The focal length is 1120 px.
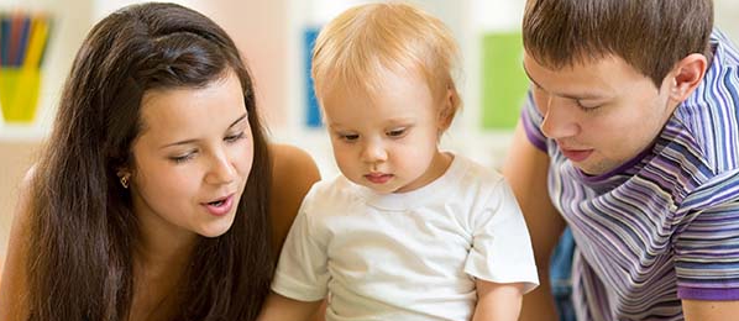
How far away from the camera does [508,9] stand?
2569 millimetres

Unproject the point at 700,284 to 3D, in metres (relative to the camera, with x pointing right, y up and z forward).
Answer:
(0.39, -0.15, 1.33)

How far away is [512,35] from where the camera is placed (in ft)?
7.94

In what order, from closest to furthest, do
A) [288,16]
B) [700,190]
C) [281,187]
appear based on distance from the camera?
[700,190], [281,187], [288,16]

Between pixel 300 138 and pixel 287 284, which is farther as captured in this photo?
pixel 300 138

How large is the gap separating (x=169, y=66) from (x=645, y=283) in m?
0.68

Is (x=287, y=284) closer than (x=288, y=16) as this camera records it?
Yes

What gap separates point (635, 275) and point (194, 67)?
0.63 meters

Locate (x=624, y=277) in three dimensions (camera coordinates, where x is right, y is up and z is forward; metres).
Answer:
(0.35, -0.16, 1.51)

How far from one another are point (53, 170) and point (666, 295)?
2.71 feet

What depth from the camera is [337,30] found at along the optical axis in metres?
1.41

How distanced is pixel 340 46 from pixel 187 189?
0.85 feet

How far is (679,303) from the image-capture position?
4.96 ft

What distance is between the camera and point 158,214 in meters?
1.48

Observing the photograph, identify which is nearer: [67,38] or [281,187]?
[281,187]

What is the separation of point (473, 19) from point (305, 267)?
3.62ft

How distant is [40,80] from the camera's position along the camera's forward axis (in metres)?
2.72

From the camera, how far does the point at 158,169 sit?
1363 mm

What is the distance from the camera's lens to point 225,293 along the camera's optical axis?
59.6 inches

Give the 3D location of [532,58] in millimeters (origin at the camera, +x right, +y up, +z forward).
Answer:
(194, 122, 1331)

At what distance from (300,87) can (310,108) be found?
0.18ft

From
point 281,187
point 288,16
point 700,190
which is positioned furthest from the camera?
point 288,16

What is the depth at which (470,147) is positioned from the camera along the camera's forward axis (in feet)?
8.05
